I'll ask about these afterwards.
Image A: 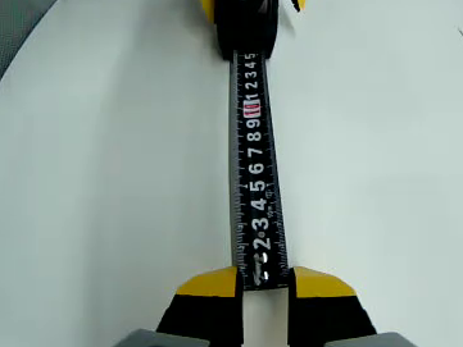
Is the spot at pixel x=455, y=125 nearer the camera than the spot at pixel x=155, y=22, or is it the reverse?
spot at pixel x=455, y=125
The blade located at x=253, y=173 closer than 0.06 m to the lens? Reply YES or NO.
NO
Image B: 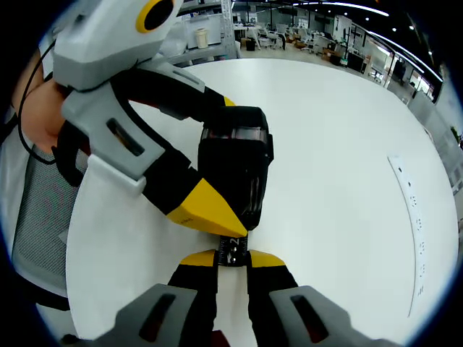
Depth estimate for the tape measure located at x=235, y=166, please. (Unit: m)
0.087
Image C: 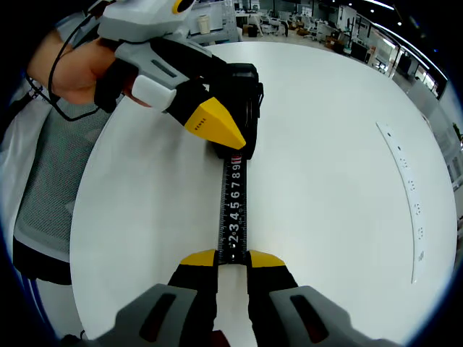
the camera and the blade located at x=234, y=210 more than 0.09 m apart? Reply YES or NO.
YES
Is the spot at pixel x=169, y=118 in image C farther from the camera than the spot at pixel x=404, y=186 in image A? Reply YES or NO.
YES
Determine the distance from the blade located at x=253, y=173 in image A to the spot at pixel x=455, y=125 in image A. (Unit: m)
0.169
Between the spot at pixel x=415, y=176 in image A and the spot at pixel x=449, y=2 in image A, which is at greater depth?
spot at pixel x=449, y=2 in image A
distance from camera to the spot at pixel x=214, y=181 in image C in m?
0.160
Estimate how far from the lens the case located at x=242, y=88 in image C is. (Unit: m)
0.109
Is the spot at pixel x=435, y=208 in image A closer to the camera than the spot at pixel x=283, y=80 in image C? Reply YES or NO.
YES
